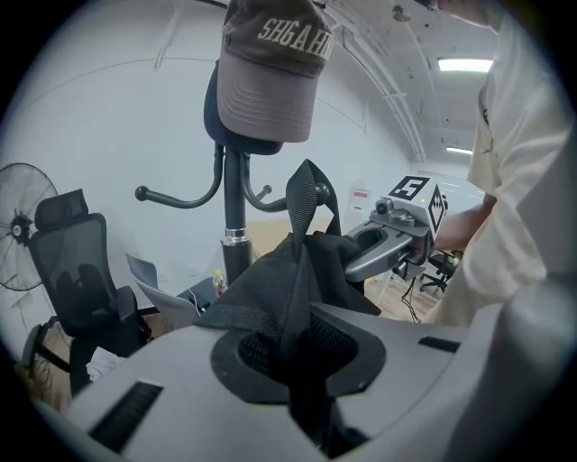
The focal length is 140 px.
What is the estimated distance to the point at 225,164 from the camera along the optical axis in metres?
0.164

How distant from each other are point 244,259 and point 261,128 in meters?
0.182

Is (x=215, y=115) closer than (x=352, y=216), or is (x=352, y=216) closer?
(x=215, y=115)

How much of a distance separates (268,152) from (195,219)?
1035mm

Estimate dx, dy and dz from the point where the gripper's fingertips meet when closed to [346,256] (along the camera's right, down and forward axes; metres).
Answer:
(0.060, -0.024, 0.044)

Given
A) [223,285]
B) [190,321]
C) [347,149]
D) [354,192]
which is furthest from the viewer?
[354,192]

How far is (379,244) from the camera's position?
15.9 centimetres

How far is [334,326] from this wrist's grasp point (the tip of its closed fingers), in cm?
4.4

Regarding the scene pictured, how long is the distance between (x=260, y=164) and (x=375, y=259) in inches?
47.56

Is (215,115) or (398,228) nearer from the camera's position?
(215,115)

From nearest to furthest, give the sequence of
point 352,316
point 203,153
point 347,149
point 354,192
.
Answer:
point 352,316 < point 203,153 < point 347,149 < point 354,192

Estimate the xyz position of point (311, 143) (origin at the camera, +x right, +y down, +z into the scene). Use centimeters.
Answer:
(23.6, -98.2, 132.1)

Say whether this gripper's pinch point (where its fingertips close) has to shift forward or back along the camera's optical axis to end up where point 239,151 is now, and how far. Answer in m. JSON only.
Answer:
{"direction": "forward", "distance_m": 0.041}

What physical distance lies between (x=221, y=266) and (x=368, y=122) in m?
2.960

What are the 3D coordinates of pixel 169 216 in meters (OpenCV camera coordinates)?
(-0.890, -0.122, 0.803)

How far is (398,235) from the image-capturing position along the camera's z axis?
0.514 ft

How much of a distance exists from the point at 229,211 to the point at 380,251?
0.210m

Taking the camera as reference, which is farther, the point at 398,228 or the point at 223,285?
the point at 223,285

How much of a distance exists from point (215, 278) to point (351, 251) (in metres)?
0.751

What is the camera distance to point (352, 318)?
73 mm

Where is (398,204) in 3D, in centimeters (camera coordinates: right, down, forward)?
(16.2, -4.2, 16.8)

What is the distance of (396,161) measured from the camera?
265.0 cm

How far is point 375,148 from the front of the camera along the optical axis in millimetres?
2012

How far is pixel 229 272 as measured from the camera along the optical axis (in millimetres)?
212

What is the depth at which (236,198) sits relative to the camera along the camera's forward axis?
0.181m

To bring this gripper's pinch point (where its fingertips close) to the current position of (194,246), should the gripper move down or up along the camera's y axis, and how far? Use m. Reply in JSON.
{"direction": "down", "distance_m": 0.063}

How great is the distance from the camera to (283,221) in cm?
130.8
